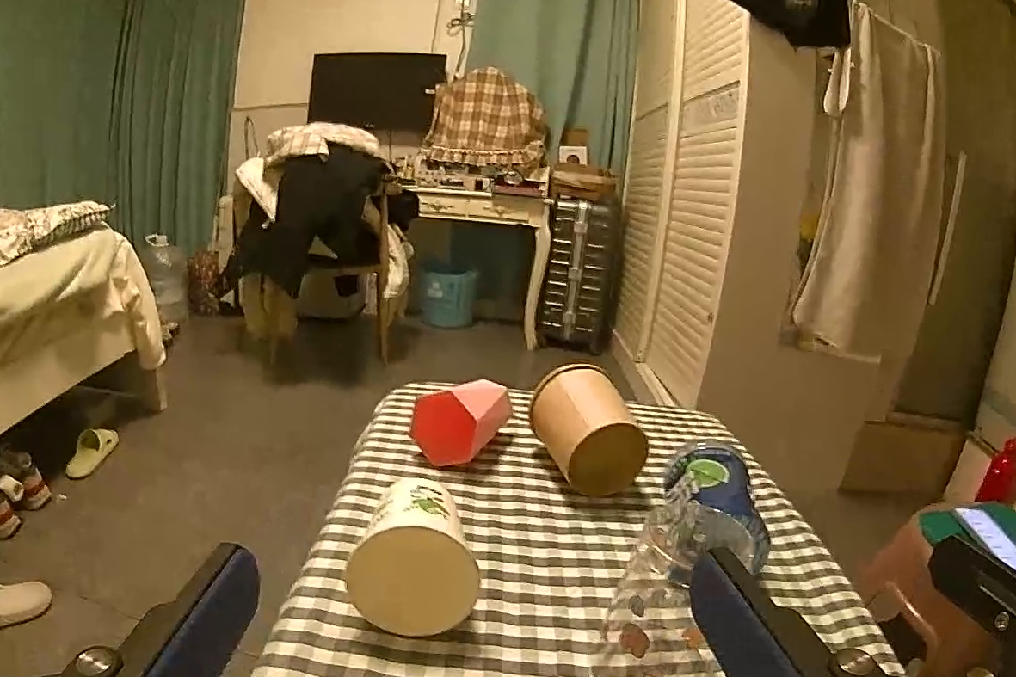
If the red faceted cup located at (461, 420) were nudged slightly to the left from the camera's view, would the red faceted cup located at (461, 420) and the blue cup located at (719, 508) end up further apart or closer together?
further apart
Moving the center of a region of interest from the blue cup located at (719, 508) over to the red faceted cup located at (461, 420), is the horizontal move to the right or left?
left
